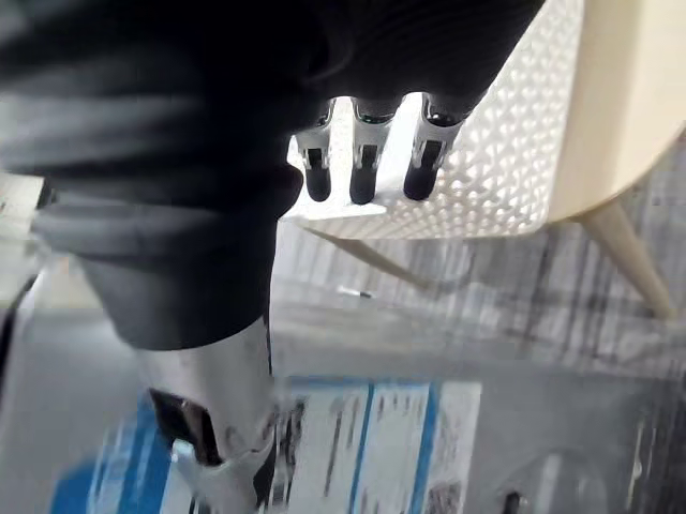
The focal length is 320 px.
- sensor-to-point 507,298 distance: 25 inches
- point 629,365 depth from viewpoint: 19 inches
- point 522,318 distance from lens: 24 inches
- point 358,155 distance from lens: 6 inches
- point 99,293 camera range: 2 inches
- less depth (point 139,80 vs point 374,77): point 139,80
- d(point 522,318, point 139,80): 27 inches
